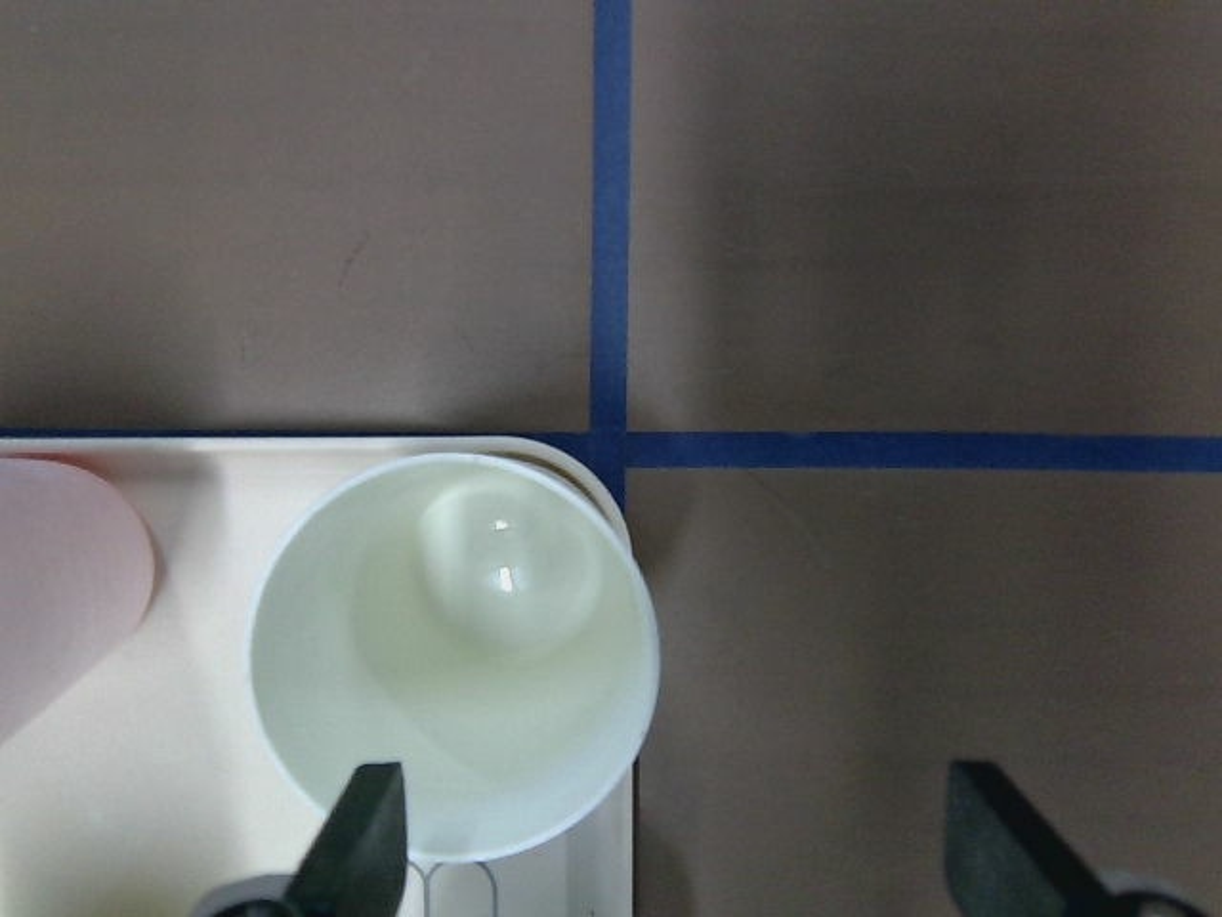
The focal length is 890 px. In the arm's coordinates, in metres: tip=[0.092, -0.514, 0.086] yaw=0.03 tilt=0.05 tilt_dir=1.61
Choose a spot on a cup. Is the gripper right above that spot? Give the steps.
Cup: pixel (451, 621)
Going straight down, the gripper lands at: (663, 647)
Offset right in the image ≈ -0.059 m
Offset up in the image ≈ 0.009 m
Image right, in the arm's axes = (cos(yaw), sin(yaw)) = (cos(0.03), sin(0.03)) = (1.000, 0.030)
Image up, in the arm's axes = (-sin(yaw), cos(yaw)) = (-0.030, 1.000)
Move = offset right · image right + offset up · image up = -0.059 · (1.000, 0.030) + 0.009 · (-0.030, 1.000) = (-0.059, 0.007) m
Goal = tip + move = (0.092, -0.514) + (-0.059, 0.007) = (0.033, -0.507) m
Distance to move = √((-0.059)² + 0.007²) = 0.059 m
Lined up (within 0.02 m)? 0.059 ≥ 0.02, so no
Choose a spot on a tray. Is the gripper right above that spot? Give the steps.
Tray: pixel (146, 797)
Going straight down, the gripper lands at: (663, 647)
Offset right in the image ≈ -0.147 m
Offset up in the image ≈ -0.041 m
Image right, in the arm's axes = (cos(yaw), sin(yaw)) = (cos(0.03), sin(0.03)) = (1.000, 0.030)
Image up, in the arm's axes = (-sin(yaw), cos(yaw)) = (-0.030, 1.000)
Move = offset right · image right + offset up · image up = -0.147 · (1.000, 0.030) + (-0.041) · (-0.030, 1.000) = (-0.146, -0.045) m
Goal = tip + move = (0.092, -0.514) + (-0.146, -0.045) = (-0.054, -0.559) m
Distance to move = √((-0.146)² + (-0.045)²) = 0.153 m
Lined up (within 0.02 m)? 0.153 ≥ 0.02, so no
